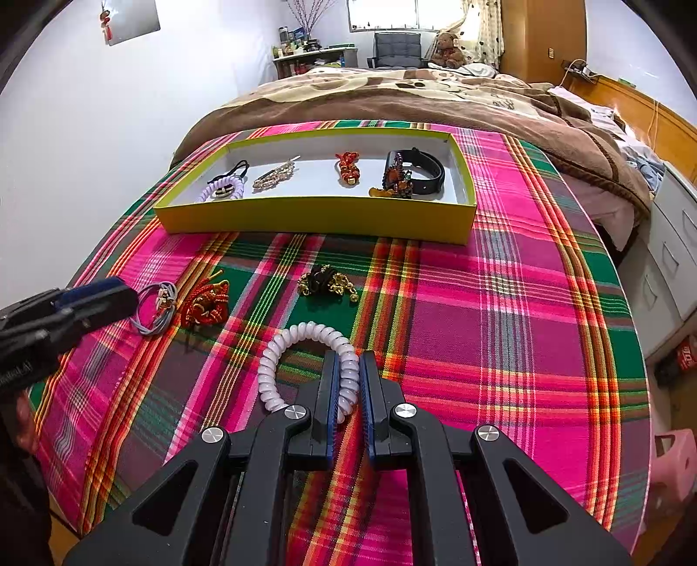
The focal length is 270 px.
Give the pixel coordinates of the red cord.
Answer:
(205, 303)

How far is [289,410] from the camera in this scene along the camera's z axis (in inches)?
3.10

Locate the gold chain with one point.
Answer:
[327,283]

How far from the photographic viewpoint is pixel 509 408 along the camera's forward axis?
0.341 feet

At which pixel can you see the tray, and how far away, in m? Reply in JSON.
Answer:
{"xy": [323, 216], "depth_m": 0.178}

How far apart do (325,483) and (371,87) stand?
0.982 m

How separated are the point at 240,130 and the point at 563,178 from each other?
2.691ft

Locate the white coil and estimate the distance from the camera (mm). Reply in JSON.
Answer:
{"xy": [301, 348], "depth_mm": 138}

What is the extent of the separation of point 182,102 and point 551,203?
6.374 ft

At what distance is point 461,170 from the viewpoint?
196mm

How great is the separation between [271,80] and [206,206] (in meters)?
2.696

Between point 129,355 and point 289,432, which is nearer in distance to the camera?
point 289,432

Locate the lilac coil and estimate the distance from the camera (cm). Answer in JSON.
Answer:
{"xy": [221, 184], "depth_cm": 24.3}

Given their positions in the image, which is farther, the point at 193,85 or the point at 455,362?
the point at 193,85

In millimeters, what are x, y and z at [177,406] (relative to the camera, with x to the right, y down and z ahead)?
(-95, 64, 119)

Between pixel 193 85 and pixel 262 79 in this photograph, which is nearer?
pixel 193 85

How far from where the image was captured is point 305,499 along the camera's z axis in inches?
3.53

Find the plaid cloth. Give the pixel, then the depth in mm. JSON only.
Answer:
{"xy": [501, 331], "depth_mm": 130}

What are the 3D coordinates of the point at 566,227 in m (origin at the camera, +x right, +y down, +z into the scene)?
(0.199, -0.058, 0.176)

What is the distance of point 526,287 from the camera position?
0.476 ft

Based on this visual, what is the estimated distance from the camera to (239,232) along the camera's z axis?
0.683ft

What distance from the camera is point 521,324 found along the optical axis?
13.0cm

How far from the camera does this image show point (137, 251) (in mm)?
219
